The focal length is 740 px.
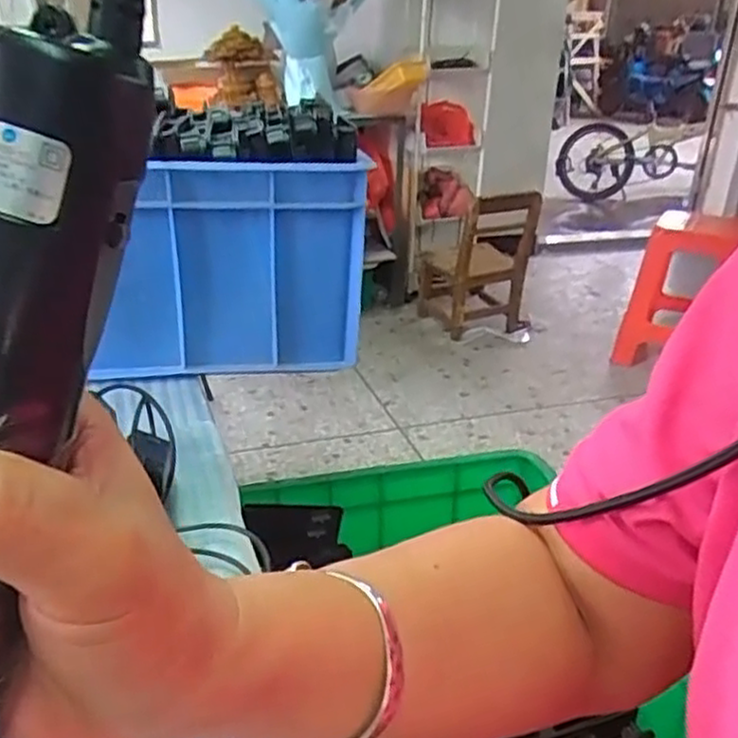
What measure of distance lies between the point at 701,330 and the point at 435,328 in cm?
245.8

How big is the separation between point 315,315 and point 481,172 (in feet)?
7.334

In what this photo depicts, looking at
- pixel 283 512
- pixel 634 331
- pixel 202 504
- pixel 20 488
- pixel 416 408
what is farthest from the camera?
pixel 634 331

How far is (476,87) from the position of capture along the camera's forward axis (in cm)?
262.6

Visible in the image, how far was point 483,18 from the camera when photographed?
240.1cm

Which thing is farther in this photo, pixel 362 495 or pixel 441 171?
pixel 441 171

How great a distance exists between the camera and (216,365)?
0.715 meters

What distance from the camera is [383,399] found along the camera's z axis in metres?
2.226

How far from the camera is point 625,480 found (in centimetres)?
28.2

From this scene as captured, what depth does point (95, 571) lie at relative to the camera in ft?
0.501

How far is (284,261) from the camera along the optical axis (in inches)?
26.97

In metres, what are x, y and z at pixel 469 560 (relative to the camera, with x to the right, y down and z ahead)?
(0.041, 0.078, 0.298)

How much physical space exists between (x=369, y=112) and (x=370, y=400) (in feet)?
3.423

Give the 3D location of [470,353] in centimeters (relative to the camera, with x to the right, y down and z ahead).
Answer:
(34.1, -4.8, 251.3)

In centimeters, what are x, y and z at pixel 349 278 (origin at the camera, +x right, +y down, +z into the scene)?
(-1.9, -8.5, 69.7)

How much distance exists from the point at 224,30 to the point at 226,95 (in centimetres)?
20.2

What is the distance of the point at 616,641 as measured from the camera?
1.018 feet

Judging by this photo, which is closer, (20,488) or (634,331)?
(20,488)

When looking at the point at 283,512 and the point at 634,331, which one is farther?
the point at 634,331

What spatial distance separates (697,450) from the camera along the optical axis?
25.5 centimetres

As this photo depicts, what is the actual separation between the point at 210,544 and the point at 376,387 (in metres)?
1.806

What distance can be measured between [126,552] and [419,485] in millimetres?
845

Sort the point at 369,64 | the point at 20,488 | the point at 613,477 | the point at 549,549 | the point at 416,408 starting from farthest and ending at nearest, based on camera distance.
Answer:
the point at 369,64, the point at 416,408, the point at 549,549, the point at 613,477, the point at 20,488
